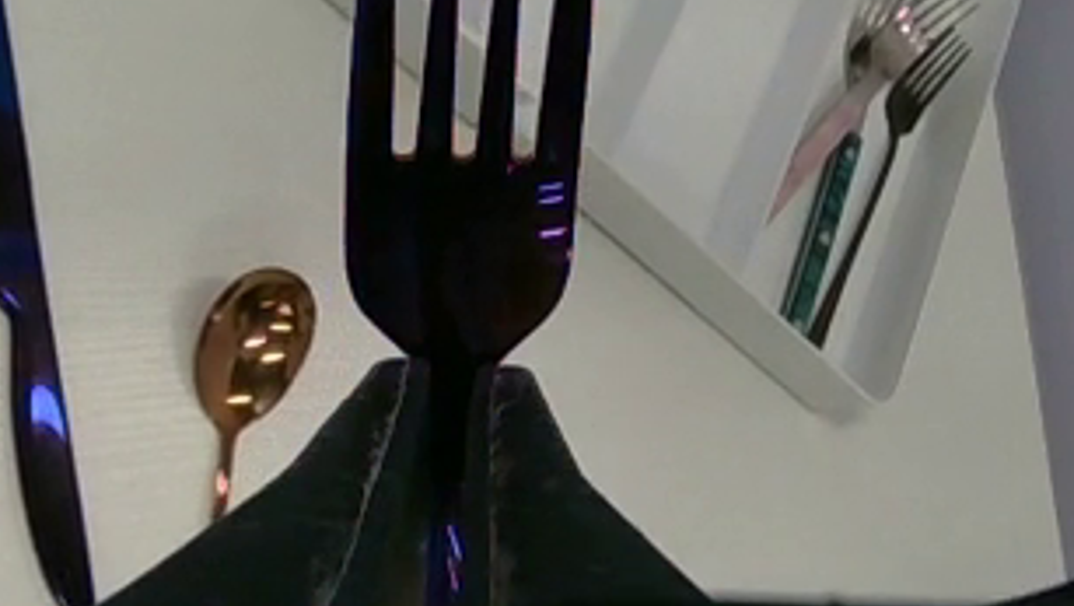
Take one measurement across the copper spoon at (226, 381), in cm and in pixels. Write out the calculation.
Actual size: about 2.8 cm
Edge pixels: (195, 366), (273, 405)
Apparent size = sqrt((273 - 195)^2 + (405 - 366)^2) = 87 px
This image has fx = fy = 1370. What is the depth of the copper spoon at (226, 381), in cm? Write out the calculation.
Depth = focal length * actual size / apparent size = 1370 * 2.8 / 87 = 44.1 cm
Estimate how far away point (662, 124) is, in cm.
58.4
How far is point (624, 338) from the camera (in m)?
0.557
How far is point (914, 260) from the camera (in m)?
0.655
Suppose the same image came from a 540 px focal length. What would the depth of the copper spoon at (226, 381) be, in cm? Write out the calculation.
Depth = focal length * actual size / apparent size = 540 * 2.8 / 87 = 17.4 cm
